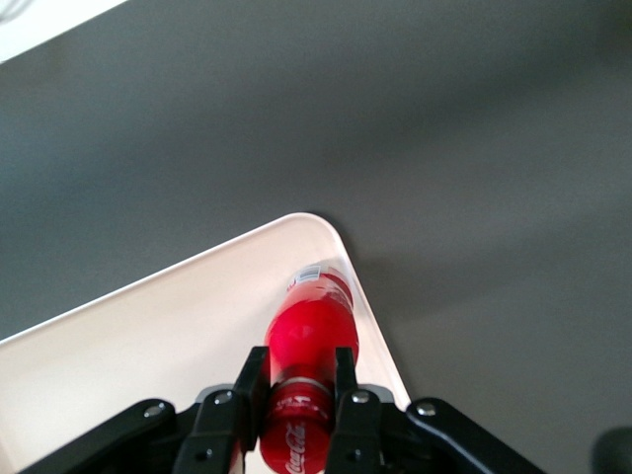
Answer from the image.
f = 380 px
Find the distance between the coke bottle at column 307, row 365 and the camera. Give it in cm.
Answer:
Somewhere near 15.0 centimetres.
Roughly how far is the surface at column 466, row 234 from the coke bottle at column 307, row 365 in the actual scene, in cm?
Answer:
About 20.7 centimetres.
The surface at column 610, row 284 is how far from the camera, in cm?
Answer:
I'd estimate 30.3 centimetres.
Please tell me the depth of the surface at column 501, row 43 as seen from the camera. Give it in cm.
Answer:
The depth is 29.7 centimetres.
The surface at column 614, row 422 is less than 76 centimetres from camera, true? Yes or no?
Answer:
Yes.
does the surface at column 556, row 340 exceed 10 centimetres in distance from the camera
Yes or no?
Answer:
Yes.
